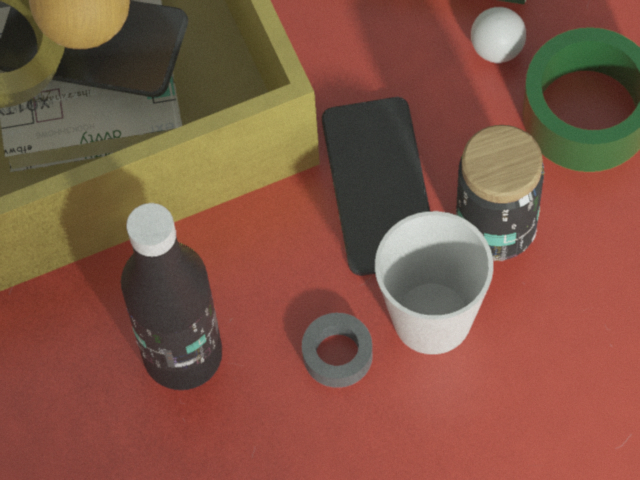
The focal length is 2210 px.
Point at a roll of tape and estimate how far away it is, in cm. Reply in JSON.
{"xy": [331, 328], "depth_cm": 162.8}
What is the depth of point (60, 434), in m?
1.616
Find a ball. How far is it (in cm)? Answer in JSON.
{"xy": [498, 34], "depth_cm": 169.3}
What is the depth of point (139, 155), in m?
1.572
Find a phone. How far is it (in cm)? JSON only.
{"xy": [373, 173], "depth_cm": 168.4}
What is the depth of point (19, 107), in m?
1.692
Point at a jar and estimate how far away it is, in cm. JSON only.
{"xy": [501, 188], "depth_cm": 155.6}
